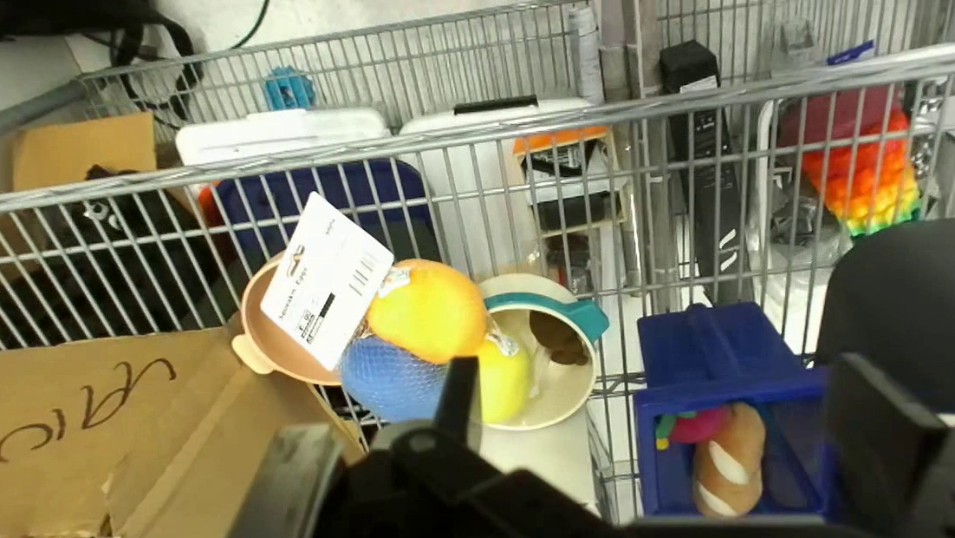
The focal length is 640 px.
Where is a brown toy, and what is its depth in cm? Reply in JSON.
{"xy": [730, 454], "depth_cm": 54.6}
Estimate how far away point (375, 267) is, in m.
0.419
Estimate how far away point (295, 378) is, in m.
0.504
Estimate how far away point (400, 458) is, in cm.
10.9
